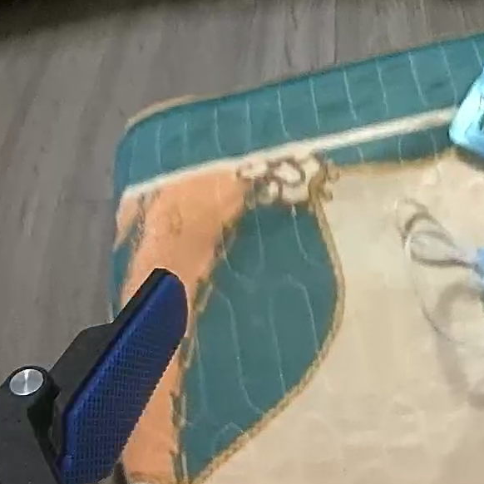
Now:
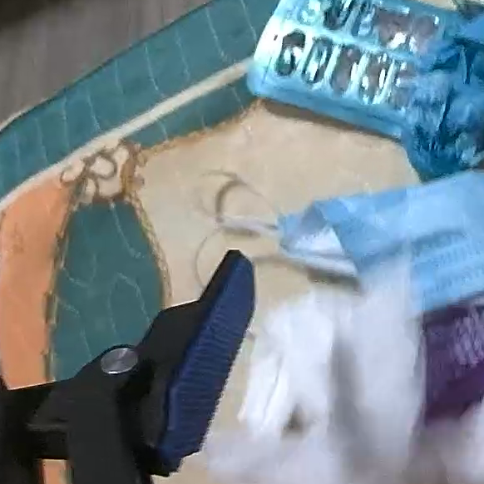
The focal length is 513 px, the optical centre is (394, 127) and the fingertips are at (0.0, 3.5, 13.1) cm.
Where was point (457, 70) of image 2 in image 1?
out of view
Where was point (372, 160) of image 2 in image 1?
out of view
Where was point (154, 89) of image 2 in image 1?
[352, 115]
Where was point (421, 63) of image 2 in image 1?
out of view
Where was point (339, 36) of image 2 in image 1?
out of view
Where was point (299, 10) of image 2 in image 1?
out of view
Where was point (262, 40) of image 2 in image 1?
[468, 98]
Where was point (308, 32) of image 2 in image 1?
out of view
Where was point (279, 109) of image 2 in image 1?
[470, 159]
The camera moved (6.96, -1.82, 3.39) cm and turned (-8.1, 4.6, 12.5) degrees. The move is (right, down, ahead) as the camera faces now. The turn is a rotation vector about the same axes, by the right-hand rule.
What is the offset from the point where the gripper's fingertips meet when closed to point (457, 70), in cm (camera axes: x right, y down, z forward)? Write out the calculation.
In image 1: out of view, so can't triangulate
Estimated depth ≈ 20.1 cm
Right of the camera = (x − centre x) × depth ÷ focal length = (457 − 394) × 20.1 ÷ 513 = 2.5 cm
Down from the camera = (y − centre y) × depth ÷ focal length = (70 − 127) × 20.1 ÷ 513 = -2.2 cm
From the fingertips = (right, down, depth) − fingertips = (2.5, -2.2, 20.1) − (0.0, 3.5, 13.1) = (2.5, -5.7, 7.0) cm
Would the fingertips close on that exact spot? no
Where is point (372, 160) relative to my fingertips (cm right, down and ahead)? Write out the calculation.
In image 1: out of view, so can't triangulate
Estimated depth ≈ 21.7 cm
Right of the camera = (x − centre x) × depth ÷ focal length = (372 − 394) × 21.7 ÷ 513 = -0.9 cm
Down from the camera = (y − centre y) × depth ÷ focal length = (160 − 127) × 21.7 ÷ 513 = 1.4 cm
From the fingertips = (right, down, depth) − fingertips = (-0.9, 1.4, 21.7) − (0.0, 3.5, 13.1) = (-0.9, -2.1, 8.6) cm
Would the fingertips close on that exact spot? no
